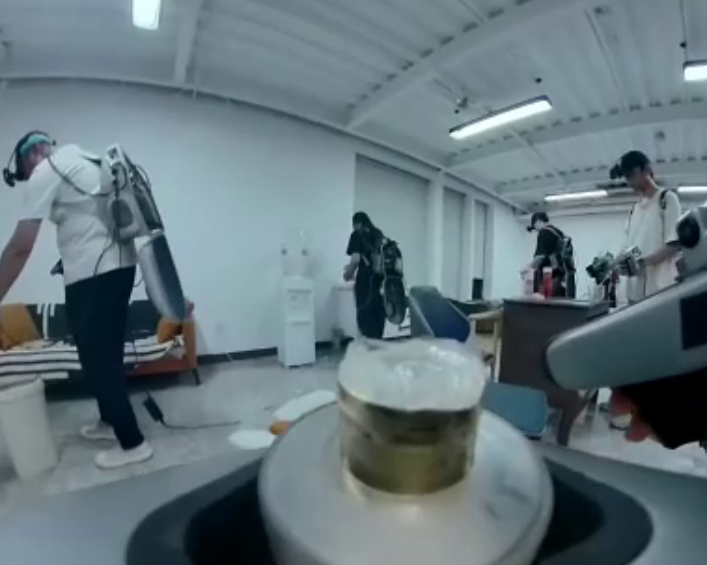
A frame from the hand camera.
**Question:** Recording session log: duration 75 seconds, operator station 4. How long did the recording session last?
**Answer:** The recording session lasted 75 seconds.

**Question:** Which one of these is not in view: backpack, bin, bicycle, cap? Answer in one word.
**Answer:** Bicycle

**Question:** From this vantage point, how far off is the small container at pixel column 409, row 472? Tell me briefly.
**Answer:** About 0.06 meters.

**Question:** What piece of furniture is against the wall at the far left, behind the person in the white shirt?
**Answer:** A sofa with cushions

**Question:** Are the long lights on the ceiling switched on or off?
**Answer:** The ceiling lights are switched on.

